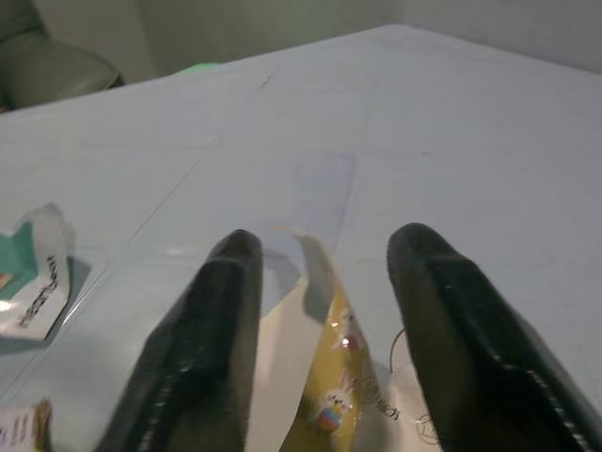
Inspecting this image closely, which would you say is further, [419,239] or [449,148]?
[449,148]

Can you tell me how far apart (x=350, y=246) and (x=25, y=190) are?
0.729 feet

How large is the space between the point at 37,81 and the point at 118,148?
753 millimetres

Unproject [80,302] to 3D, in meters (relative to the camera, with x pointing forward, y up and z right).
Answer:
(0.185, -0.040, -0.108)

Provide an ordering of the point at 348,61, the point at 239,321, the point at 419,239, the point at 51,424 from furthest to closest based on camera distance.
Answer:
the point at 348,61
the point at 51,424
the point at 419,239
the point at 239,321

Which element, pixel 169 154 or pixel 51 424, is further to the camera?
pixel 169 154

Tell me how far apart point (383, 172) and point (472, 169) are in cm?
6.8

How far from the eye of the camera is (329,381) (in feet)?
0.403

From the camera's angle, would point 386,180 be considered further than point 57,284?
Yes

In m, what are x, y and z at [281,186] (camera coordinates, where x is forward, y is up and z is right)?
(0.265, 0.023, -0.013)

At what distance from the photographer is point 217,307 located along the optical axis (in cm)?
6.5

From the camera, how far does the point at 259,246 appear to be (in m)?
0.100

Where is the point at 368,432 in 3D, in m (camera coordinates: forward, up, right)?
(0.141, -0.079, 0.026)

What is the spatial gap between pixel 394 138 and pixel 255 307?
0.262 meters

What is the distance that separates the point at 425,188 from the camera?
10.40 inches

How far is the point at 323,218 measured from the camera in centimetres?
23.9

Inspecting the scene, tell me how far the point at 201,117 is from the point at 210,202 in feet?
0.420

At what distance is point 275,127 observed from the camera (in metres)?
0.331

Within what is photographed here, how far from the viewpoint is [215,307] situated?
6.5 centimetres

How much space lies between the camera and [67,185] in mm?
264

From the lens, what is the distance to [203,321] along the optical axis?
2.47 inches

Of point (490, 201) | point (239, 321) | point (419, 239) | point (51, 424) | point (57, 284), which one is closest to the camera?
point (239, 321)

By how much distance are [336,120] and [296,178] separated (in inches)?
3.91
